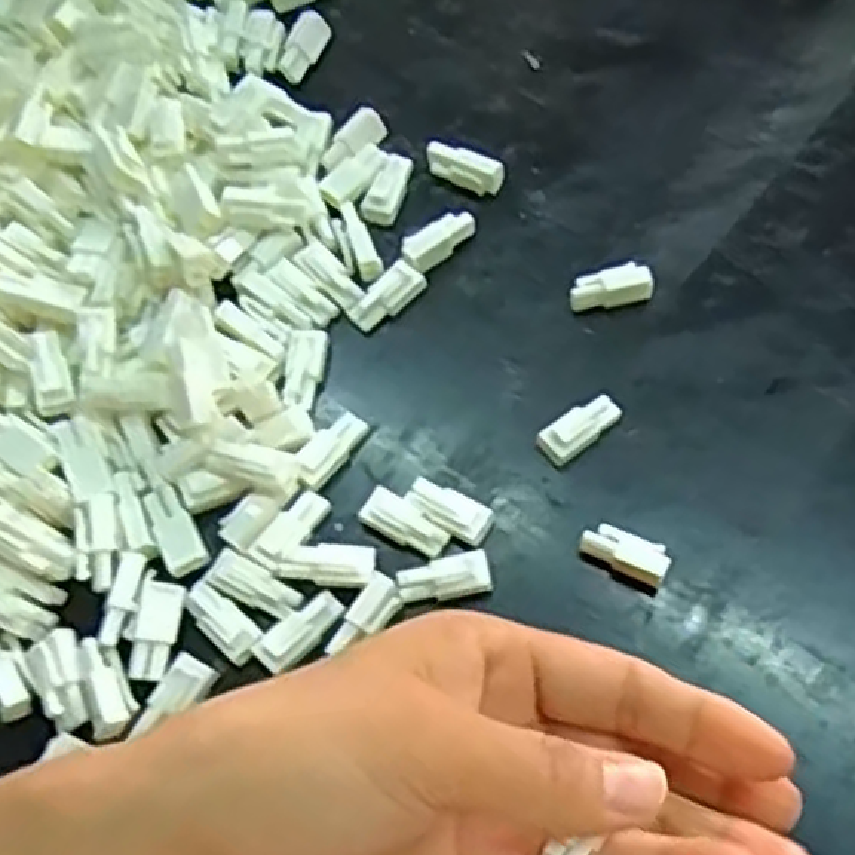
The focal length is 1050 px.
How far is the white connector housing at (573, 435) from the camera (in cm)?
31.2
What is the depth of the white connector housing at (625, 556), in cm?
29.5
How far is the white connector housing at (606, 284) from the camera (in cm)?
33.3
